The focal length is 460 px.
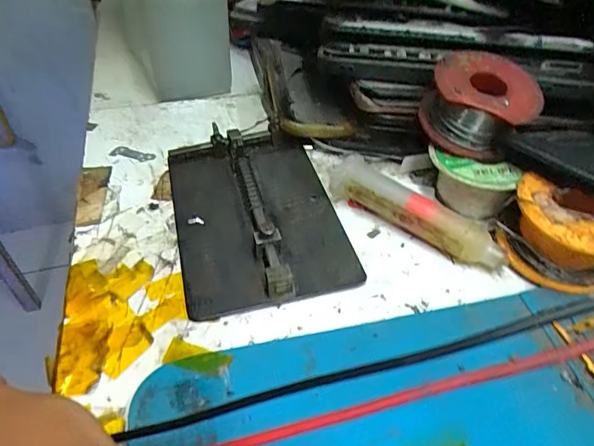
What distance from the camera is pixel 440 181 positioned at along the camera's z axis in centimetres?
24.3

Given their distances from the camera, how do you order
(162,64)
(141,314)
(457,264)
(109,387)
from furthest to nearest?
(162,64)
(457,264)
(141,314)
(109,387)

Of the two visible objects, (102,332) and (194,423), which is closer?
(194,423)

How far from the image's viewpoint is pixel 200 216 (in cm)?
23.0

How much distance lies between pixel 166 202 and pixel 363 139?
4.58 inches

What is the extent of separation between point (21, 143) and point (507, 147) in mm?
1695

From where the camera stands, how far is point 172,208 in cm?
23.7

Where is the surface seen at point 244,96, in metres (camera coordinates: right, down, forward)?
(-0.037, -0.089, 0.322)

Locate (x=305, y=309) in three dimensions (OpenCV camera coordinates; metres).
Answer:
(0.004, 0.037, 0.195)

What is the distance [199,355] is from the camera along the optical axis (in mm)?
177

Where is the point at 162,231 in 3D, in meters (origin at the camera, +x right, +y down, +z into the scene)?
(-0.067, 0.004, 0.227)

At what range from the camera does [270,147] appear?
0.884 ft

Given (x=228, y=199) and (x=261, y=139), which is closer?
(x=228, y=199)

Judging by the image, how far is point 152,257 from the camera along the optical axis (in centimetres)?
21.3

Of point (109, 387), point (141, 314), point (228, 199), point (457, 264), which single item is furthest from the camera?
point (228, 199)

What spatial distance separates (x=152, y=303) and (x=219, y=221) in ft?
0.18

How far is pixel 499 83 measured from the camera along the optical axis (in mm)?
223

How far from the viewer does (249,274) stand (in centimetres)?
20.4

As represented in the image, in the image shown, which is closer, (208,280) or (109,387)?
(109,387)

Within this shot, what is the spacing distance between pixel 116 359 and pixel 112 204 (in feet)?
0.31

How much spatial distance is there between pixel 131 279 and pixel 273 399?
3.92 inches

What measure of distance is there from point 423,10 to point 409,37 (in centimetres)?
4.2

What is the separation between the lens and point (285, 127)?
0.27m
